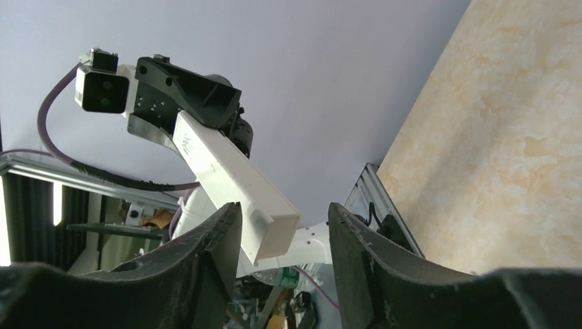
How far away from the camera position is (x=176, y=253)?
82mm

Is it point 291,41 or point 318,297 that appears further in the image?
point 318,297

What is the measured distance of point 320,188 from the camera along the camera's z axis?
863mm

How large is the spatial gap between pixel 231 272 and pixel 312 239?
422mm

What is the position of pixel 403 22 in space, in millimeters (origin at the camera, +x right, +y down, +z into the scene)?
(249, -321, 655)

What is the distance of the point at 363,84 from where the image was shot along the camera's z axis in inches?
28.32

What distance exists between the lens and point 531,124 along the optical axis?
394 mm

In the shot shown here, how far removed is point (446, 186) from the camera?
51.6 cm

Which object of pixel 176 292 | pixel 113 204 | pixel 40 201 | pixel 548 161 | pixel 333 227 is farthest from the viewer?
pixel 113 204

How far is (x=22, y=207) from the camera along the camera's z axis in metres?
2.75

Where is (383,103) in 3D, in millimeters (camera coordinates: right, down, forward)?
(232, -158, 746)

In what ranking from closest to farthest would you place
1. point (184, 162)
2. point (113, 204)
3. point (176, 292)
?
point (176, 292) → point (184, 162) → point (113, 204)

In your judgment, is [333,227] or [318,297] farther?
[318,297]

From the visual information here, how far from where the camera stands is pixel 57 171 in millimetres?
783

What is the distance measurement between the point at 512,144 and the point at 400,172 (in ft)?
0.86

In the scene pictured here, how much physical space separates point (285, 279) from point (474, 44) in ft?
2.50

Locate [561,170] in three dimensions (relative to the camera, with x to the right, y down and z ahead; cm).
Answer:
(31.7, 0.4, 34.4)

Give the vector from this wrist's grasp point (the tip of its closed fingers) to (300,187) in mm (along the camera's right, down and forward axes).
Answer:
(30, 40, 708)

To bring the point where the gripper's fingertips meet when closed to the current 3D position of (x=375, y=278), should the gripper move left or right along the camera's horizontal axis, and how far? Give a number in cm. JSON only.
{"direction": "right", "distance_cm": 2.3}

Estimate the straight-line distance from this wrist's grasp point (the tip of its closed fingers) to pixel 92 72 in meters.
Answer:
0.26

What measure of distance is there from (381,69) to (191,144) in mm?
604

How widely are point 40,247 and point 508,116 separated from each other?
4.09m

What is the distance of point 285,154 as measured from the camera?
0.80 metres

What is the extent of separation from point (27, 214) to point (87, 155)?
291.0cm

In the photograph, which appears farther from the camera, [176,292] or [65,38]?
[65,38]

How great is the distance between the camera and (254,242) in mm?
150

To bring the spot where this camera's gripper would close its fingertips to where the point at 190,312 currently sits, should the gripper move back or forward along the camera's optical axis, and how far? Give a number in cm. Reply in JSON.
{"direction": "back", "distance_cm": 7.8}
